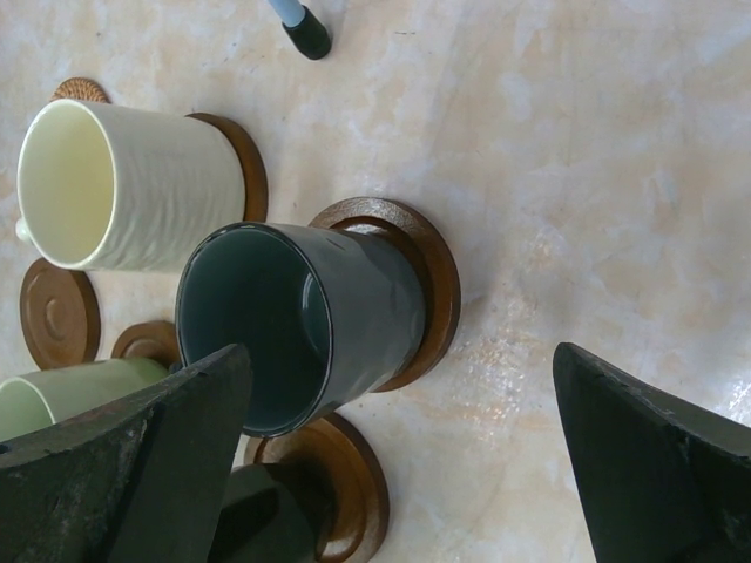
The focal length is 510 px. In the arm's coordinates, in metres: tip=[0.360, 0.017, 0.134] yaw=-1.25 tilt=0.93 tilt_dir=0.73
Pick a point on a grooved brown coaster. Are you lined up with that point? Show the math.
Grooved brown coaster: at (60, 310)
Where the gripper would land if it went straight down: (515, 317)
Error right in the image ≈ -0.408 m
Error up in the image ≈ -0.015 m
Image right, in the arm's axes = (cos(yaw), sin(yaw)) = (cos(-1.25), sin(-1.25)) = (0.315, -0.949)
Image up, in the arm's axes = (-sin(yaw), cos(yaw)) = (0.949, 0.315)
Move = error right × image right + error up × image up = -0.408 × (0.315, -0.949) + (-0.015) × (0.949, 0.315) = (-0.143, 0.382) m
New position = tip + move = (0.360, 0.017) + (-0.143, 0.382) = (0.217, 0.399) m
Length of the move = √((-0.143)² + 0.382²) = 0.408 m
Lined up (within 0.02 m)? 0.408 ≥ 0.02, so no
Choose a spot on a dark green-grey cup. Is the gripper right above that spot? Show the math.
Dark green-grey cup: at (302, 292)
Where the gripper would land if it went straight down: (515, 317)
Error right in the image ≈ -0.116 m
Error up in the image ≈ 0.010 m
Image right, in the arm's axes = (cos(yaw), sin(yaw)) = (cos(-1.25), sin(-1.25)) = (0.315, -0.949)
Image up, in the arm's axes = (-sin(yaw), cos(yaw)) = (0.949, 0.315)
Move = error right × image right + error up × image up = -0.116 × (0.315, -0.949) + 0.010 × (0.949, 0.315) = (-0.027, 0.113) m
New position = tip + move = (0.360, 0.017) + (-0.027, 0.113) = (0.333, 0.130) m
Length of the move = √((-0.027)² + 0.113²) = 0.116 m
Lined up (within 0.02 m)? 0.116 ≥ 0.02, so no
